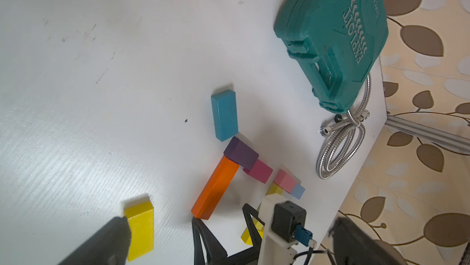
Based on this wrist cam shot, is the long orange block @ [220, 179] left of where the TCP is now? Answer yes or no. yes
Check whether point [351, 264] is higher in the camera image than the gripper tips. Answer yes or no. no
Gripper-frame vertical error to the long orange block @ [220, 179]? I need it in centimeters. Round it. 13 cm down
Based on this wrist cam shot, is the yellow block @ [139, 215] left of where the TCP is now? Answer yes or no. yes
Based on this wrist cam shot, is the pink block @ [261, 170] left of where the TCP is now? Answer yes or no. no
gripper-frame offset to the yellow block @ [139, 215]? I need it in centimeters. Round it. 10 cm left, 12 cm down, 10 cm forward
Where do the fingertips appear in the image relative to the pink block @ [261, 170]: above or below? below
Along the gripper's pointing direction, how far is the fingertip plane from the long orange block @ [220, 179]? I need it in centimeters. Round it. 16 cm
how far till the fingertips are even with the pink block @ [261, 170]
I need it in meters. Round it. 0.21 m
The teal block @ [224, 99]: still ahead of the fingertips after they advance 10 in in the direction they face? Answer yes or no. no
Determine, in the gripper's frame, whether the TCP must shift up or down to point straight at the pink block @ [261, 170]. down
